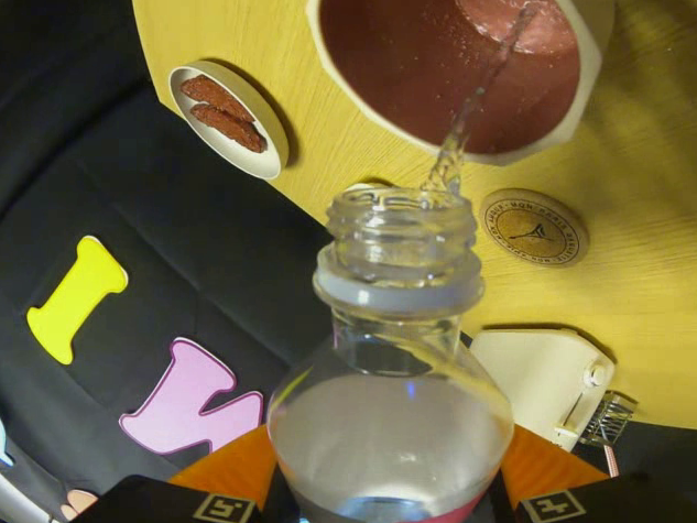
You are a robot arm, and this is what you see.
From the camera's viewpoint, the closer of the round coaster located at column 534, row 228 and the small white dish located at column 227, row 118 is the round coaster.
